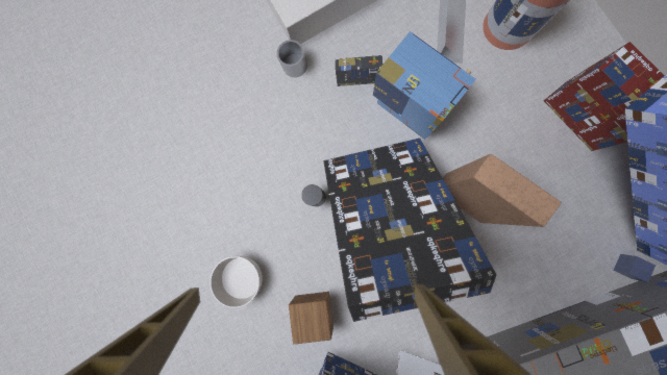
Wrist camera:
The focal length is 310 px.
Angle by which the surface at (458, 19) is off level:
51°
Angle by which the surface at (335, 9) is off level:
90°
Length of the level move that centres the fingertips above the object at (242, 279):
13.7 centimetres
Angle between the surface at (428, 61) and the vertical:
90°
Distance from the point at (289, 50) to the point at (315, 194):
20.5 centimetres
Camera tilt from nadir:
6°
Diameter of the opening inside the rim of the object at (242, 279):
6.0 centimetres
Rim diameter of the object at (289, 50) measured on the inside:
3.1 centimetres
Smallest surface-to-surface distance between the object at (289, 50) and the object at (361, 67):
4.3 centimetres
